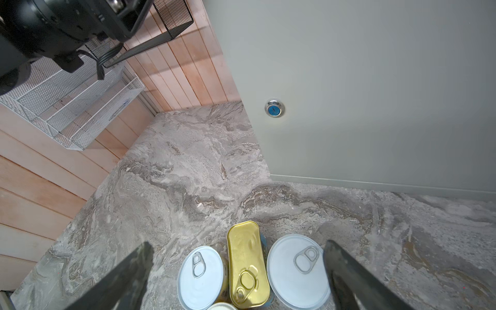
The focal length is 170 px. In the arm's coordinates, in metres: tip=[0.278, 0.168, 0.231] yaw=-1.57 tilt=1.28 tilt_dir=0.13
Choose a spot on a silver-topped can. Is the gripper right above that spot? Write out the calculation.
Silver-topped can: pixel (297, 270)
Going straight down, the gripper lands at: (288, 295)
Offset right in the picture ≈ 0.015 m
Offset up in the picture ≈ 0.021 m
Picture right, in the arm's axes = (cos(yaw), sin(yaw)) = (cos(-1.57), sin(-1.57)) = (0.001, -1.000)
Picture up, in the arm's axes = (-sin(yaw), cos(yaw)) = (1.000, 0.001)
Move = offset right · picture right + offset up · picture up = 0.015 · (0.001, -1.000) + 0.021 · (1.000, 0.001) = (0.021, -0.015) m
Goal = tip + move = (0.278, 0.168) + (0.021, -0.015) = (0.299, 0.153) m
Distance to move = √(0.021² + (-0.015)²) = 0.026 m
Lined up (within 0.02 m)? 0.026 ≥ 0.02, so no
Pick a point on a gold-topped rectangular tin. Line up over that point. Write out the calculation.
Gold-topped rectangular tin: pixel (247, 263)
Going straight down, the gripper lands at: (288, 295)
Offset right in the picture ≈ -0.053 m
Offset up in the picture ≈ 0.039 m
Picture right, in the arm's axes = (cos(yaw), sin(yaw)) = (cos(-1.57), sin(-1.57)) = (0.001, -1.000)
Picture up, in the arm's axes = (-sin(yaw), cos(yaw)) = (1.000, 0.001)
Move = offset right · picture right + offset up · picture up = -0.053 · (0.001, -1.000) + 0.039 · (1.000, 0.001) = (0.039, 0.053) m
Goal = tip + move = (0.278, 0.168) + (0.039, 0.053) = (0.317, 0.221) m
Distance to move = √(0.039² + 0.053²) = 0.066 m
Lined up already (within 0.02 m)? 0.066 ≥ 0.02, so no
